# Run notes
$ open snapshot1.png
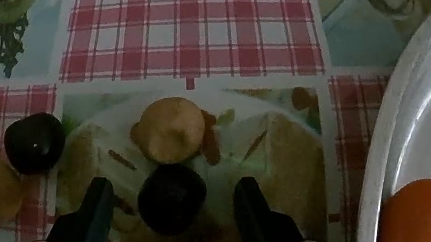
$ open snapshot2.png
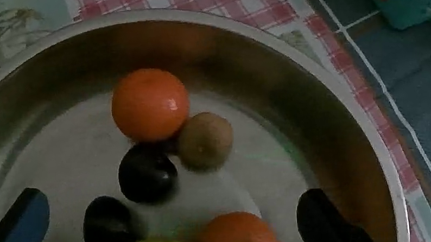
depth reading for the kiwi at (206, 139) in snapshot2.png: 15.0 cm
